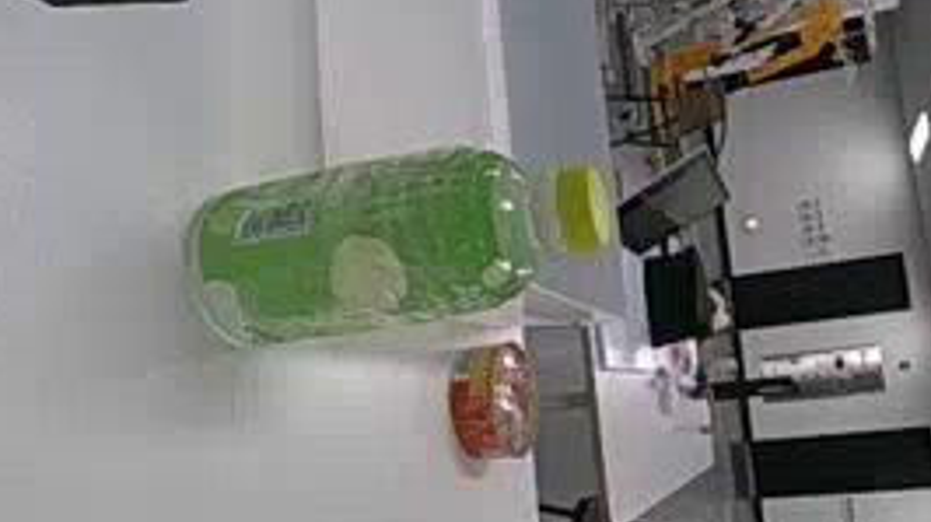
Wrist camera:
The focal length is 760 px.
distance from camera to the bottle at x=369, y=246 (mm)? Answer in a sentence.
The camera is 258 mm from the bottle at x=369, y=246.

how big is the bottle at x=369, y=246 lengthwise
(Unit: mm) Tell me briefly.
Best guess, 155 mm.

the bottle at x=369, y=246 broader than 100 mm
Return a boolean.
False

